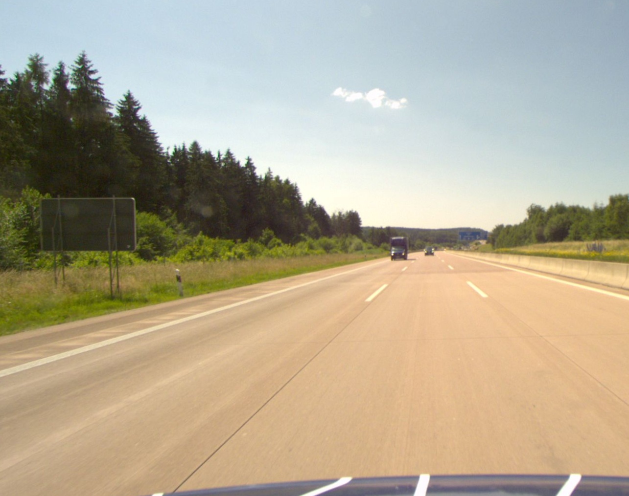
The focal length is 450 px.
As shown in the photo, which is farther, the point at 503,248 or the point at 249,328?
the point at 503,248

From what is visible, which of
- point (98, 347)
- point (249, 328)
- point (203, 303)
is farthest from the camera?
point (203, 303)

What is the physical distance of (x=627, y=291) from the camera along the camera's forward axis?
39.1 ft

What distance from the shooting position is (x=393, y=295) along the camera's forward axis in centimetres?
1509

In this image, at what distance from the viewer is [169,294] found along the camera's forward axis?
19.8m

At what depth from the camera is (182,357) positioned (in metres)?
7.97

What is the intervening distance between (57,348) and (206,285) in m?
13.6

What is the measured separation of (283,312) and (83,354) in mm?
4947

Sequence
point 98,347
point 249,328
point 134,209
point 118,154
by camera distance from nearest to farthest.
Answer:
point 98,347, point 249,328, point 134,209, point 118,154

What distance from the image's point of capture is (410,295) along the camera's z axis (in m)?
15.0

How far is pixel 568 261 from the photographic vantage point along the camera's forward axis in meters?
18.4

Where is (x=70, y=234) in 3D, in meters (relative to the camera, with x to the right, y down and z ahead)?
(-8.34, -0.46, 18.96)

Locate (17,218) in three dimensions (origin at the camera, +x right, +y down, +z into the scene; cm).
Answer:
(-2118, -218, 4044)

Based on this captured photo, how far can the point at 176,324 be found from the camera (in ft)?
38.4

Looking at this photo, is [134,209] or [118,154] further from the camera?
[118,154]

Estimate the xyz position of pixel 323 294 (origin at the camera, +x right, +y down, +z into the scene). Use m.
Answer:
(0.54, 1.75, 16.90)

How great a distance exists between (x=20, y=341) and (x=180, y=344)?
3.76m

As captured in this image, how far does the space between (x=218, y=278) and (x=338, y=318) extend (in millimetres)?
15565

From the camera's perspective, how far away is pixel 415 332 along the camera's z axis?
8504 mm

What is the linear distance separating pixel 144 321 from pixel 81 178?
6617 cm

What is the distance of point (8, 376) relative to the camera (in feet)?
25.2

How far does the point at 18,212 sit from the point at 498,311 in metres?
39.8

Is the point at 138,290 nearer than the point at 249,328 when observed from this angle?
No
